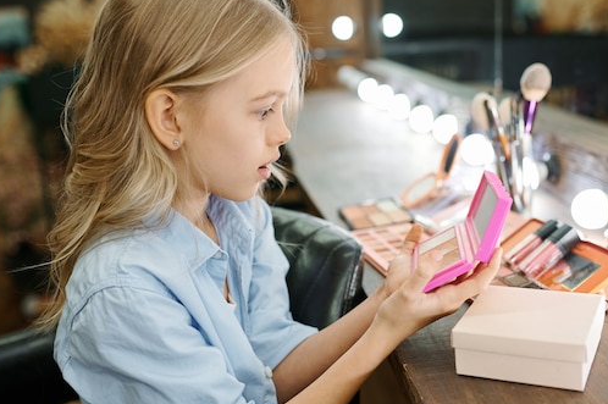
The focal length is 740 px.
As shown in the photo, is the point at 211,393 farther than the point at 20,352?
No

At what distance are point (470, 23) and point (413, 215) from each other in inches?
58.1

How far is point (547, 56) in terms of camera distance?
2010mm

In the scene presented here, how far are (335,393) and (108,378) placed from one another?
0.27 metres

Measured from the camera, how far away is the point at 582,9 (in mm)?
2155

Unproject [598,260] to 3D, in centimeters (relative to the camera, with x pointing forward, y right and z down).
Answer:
(103, 42, 8)

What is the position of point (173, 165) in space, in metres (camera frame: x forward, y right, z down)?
(0.99, -0.17, -0.05)

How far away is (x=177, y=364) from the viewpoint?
859 mm

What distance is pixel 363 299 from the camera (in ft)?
3.95

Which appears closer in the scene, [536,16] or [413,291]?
[413,291]

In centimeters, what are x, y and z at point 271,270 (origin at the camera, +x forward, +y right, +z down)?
(116, -5, 11)

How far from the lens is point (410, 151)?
2178 mm

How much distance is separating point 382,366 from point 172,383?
1.85 metres

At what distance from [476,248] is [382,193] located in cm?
84

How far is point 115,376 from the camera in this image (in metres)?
0.87

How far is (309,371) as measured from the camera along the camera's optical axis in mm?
1094

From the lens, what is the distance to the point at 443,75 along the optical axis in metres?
2.87

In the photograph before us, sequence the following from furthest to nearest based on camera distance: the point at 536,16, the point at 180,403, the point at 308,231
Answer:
the point at 536,16 → the point at 308,231 → the point at 180,403

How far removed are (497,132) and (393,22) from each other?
2139 millimetres

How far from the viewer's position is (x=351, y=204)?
66.0 inches

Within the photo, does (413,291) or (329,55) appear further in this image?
(329,55)

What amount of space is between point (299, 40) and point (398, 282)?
0.37 m

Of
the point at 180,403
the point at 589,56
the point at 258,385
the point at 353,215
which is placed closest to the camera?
the point at 180,403
